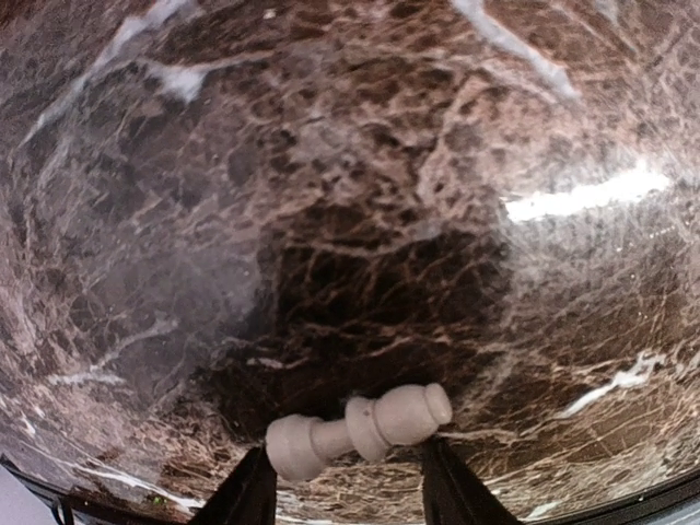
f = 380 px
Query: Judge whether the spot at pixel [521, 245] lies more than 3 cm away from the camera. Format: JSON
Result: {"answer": true}
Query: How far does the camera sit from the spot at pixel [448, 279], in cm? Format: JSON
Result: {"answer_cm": 6.7}
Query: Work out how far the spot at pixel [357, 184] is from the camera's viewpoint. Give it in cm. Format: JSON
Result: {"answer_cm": 6.0}
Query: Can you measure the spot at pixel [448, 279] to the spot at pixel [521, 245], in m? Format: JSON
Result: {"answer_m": 0.015}
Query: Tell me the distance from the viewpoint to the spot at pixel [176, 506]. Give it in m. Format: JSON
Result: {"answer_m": 0.144}
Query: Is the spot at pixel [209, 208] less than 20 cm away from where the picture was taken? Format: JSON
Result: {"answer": true}
